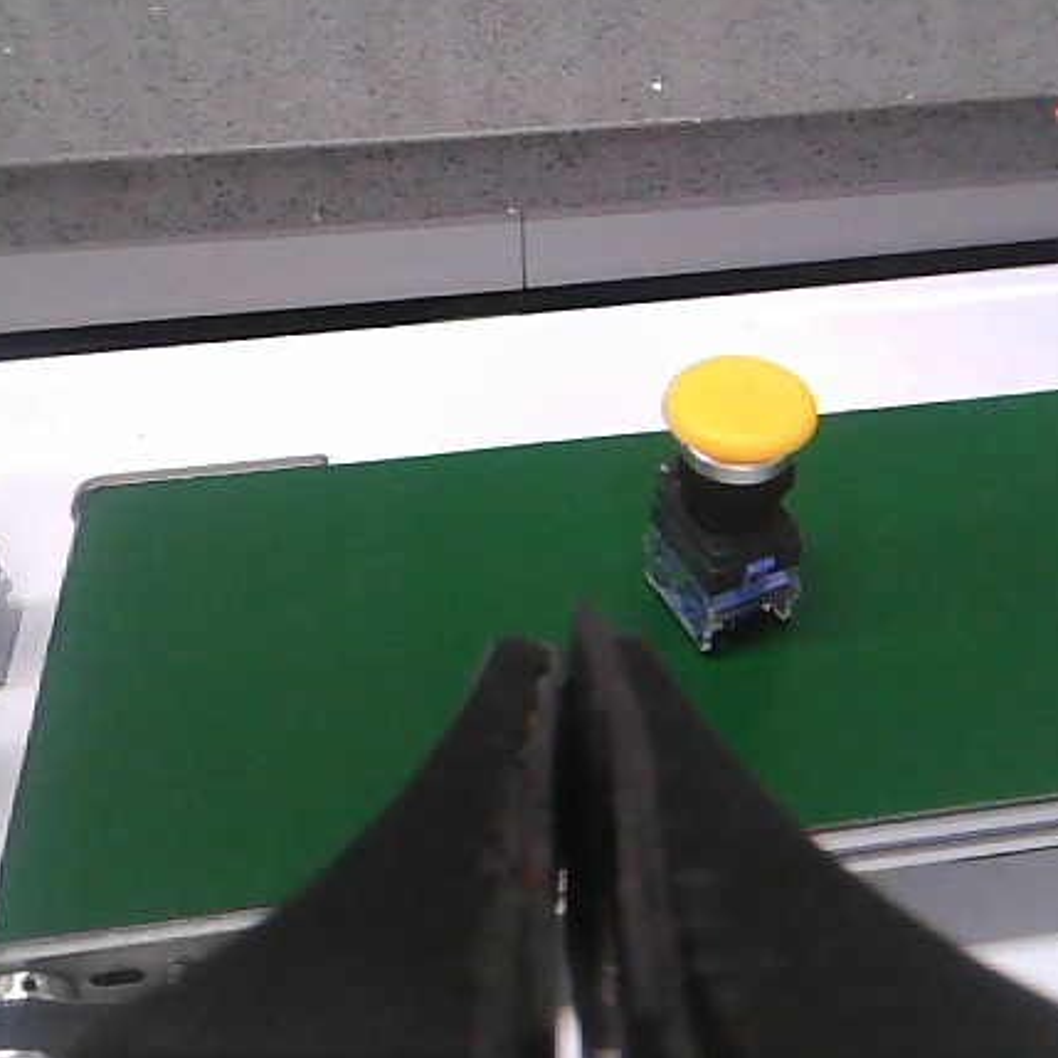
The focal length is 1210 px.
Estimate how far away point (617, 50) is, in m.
0.565
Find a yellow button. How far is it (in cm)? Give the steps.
Position in the image: (741, 408)
Opposite edges: (664, 409), (815, 409)
Span in pixels = 815 - 664 = 151 px
True span ≈ 3.8 cm
Depth = focal length · true span / span in pixels = 1210 · 3.8 / 151 = 30.5 cm
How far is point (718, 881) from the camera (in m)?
0.071
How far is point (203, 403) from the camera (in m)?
0.523
